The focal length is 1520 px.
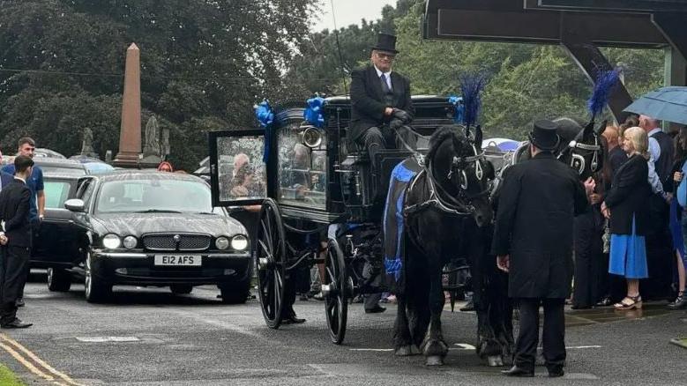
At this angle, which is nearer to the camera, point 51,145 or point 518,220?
point 518,220

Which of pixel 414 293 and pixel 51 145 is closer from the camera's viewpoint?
pixel 414 293

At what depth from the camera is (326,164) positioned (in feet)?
47.5

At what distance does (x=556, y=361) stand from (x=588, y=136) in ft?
6.45

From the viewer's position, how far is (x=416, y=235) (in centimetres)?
1214

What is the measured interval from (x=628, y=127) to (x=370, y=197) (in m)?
4.56

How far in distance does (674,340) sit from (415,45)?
207ft

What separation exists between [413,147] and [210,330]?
109 inches

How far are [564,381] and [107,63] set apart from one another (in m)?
52.4

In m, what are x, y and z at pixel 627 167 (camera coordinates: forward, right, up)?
(15.87, 2.96, 0.27)

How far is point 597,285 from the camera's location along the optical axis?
16469 millimetres

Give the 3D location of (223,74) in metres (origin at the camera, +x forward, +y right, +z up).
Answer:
(62.59, -4.93, 4.88)

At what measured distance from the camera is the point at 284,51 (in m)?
62.1

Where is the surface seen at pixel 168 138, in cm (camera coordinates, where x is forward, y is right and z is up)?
(5950, -683, 212)

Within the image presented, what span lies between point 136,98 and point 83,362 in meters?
36.6

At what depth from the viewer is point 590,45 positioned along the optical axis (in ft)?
69.3

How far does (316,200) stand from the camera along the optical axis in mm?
14945

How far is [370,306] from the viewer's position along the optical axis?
17000 mm

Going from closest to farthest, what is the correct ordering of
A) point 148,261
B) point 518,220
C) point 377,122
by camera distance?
point 518,220 < point 377,122 < point 148,261

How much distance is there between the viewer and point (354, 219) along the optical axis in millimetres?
13883

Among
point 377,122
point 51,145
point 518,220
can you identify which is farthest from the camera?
point 51,145

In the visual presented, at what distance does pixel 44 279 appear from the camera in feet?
80.2

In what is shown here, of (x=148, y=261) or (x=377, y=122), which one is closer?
(x=377, y=122)
